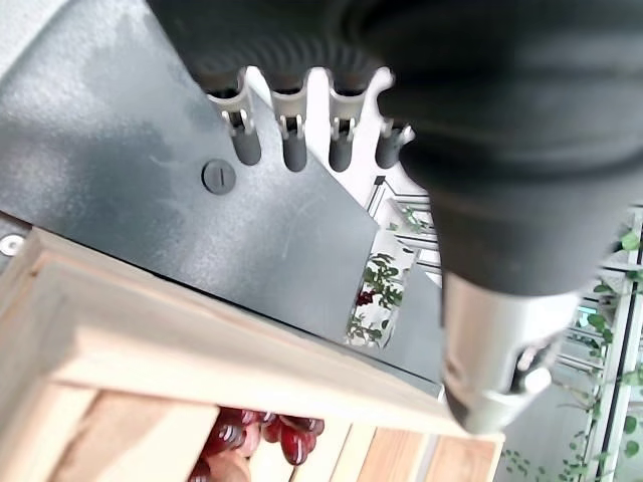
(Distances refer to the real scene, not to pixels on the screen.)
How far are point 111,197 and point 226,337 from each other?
13.2 centimetres

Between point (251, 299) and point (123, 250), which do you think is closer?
point (123, 250)

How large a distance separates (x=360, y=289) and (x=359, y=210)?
9.7 cm

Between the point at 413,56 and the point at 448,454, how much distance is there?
0.39 metres

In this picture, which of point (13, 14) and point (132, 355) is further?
point (13, 14)

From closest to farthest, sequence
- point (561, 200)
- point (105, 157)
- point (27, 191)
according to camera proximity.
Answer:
point (561, 200) → point (27, 191) → point (105, 157)

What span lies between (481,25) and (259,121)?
23.7 centimetres

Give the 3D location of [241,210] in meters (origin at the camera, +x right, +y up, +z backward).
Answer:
(-0.068, 0.038, -0.249)

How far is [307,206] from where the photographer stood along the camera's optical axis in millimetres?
303

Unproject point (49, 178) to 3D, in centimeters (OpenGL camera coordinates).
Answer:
(-14.2, 4.1, -16.1)

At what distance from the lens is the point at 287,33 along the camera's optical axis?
6.6cm

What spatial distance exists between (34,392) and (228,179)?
0.20 metres

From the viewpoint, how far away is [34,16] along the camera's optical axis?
0.483ft

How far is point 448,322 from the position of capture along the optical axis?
0.09 metres

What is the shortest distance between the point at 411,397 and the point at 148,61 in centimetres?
28.3

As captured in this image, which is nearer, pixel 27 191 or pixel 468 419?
pixel 468 419

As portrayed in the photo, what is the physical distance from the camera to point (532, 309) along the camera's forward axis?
2.64 inches

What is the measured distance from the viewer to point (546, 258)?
0.06m

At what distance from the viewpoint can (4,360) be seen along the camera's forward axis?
7.6 centimetres

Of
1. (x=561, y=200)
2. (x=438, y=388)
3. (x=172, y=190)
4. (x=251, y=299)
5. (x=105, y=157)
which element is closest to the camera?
(x=561, y=200)

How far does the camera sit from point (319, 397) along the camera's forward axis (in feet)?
0.34

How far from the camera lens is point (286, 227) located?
0.939 ft

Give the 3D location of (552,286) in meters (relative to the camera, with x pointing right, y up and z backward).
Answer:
(0.044, -0.006, -0.063)
